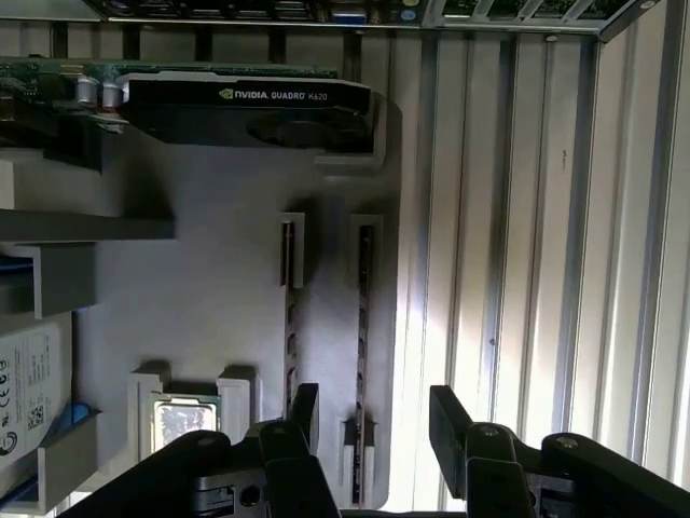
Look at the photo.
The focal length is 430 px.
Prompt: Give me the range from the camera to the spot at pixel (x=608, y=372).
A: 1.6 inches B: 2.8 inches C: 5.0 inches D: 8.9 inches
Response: D

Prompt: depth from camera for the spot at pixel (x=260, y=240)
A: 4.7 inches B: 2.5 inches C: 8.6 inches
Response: C

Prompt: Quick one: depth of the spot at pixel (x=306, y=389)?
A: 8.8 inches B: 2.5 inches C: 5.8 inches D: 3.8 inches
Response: C

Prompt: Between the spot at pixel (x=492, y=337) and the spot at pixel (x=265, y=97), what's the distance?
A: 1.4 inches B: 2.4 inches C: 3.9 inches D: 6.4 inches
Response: D

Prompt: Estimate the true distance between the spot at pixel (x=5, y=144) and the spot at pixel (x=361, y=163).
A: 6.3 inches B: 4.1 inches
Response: A

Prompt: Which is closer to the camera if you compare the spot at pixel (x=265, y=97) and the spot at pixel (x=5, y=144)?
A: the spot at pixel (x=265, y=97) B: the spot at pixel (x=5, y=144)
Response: A

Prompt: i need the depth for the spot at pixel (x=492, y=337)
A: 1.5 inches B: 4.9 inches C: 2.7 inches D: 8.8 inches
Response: D

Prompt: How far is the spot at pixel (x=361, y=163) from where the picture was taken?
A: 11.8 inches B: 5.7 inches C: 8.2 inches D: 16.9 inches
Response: C

